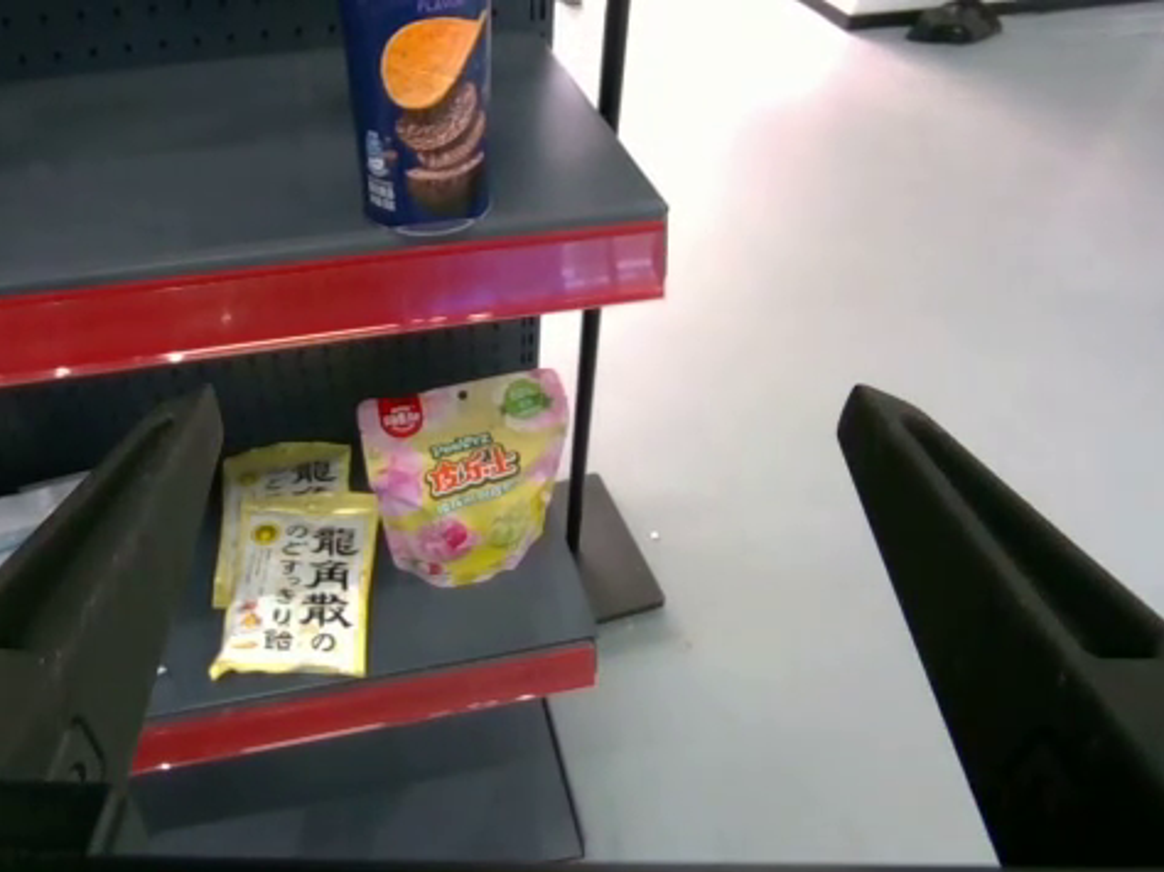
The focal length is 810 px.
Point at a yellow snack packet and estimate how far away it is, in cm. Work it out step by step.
Pixel: (295, 630)
Endpoints: (237, 582), (367, 594)
Apparent size = √((367 - 237)² + (594 - 582)²) = 131 px
Physical size ≈ 11.9 cm
Distance = focal length × physical size / apparent size = 810 × 11.9 / 131 = 73.6 cm
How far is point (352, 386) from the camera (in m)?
0.850
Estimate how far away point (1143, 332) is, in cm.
191.9
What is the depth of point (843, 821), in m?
1.125
